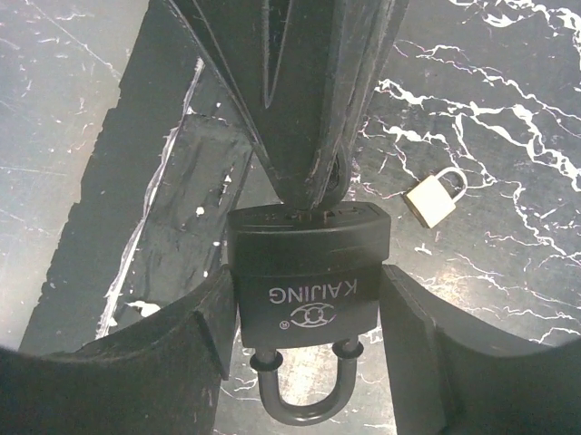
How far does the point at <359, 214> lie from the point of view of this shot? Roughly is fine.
14cm
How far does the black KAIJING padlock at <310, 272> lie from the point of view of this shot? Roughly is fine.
13cm
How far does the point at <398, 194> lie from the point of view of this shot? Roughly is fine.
34cm
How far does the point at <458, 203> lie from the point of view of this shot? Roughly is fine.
34cm
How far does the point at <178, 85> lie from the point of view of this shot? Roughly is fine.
33cm
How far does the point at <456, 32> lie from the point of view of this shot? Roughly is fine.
35cm
